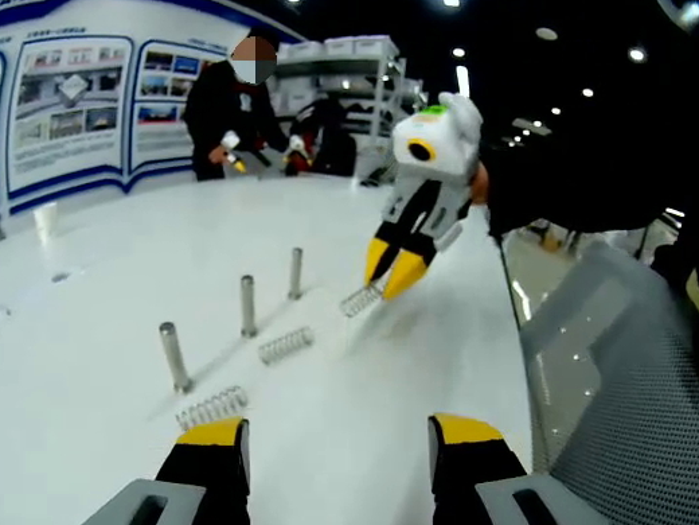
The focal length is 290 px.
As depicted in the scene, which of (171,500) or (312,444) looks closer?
(171,500)

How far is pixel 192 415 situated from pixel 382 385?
145mm

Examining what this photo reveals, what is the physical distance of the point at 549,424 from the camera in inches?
7.64

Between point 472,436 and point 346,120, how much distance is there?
243.5 centimetres

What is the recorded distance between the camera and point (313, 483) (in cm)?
12.6

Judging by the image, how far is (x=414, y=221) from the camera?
0.282 meters

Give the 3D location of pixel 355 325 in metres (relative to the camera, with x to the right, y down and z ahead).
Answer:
(0.006, 0.064, 0.286)

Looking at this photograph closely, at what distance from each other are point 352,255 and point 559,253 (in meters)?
4.568

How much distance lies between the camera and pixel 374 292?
0.257 m

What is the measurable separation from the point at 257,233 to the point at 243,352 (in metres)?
0.333

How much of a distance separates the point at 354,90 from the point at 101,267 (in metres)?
3.796

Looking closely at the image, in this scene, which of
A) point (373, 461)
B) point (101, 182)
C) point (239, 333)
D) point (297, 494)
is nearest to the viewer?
point (297, 494)

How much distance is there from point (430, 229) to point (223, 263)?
0.932 ft

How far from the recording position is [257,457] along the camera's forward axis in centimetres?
13.6

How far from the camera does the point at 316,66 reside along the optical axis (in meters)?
2.248

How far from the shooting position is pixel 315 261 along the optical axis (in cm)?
42.4

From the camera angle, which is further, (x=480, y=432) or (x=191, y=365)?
(x=191, y=365)

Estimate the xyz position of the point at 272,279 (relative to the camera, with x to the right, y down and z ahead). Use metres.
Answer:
(-0.098, 0.021, 0.355)

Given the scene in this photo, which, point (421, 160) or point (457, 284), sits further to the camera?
point (457, 284)

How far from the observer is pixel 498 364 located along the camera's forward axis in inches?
9.79

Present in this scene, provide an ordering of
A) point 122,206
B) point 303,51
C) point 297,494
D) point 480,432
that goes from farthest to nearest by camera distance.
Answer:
point 303,51
point 122,206
point 297,494
point 480,432

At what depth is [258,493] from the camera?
11.3cm

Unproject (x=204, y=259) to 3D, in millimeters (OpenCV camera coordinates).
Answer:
(-212, -8, 384)
